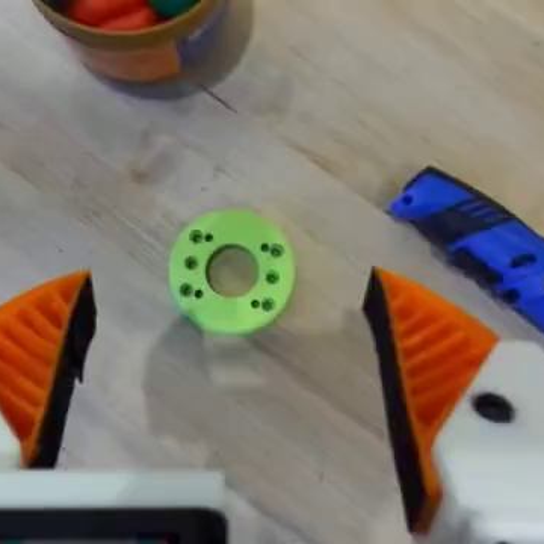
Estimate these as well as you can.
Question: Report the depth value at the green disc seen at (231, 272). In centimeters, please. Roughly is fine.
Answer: 41

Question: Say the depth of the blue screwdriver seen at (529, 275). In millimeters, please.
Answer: 365

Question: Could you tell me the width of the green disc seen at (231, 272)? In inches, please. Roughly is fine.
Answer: 3

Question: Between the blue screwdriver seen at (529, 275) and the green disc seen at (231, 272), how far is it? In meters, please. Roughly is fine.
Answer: 0.20

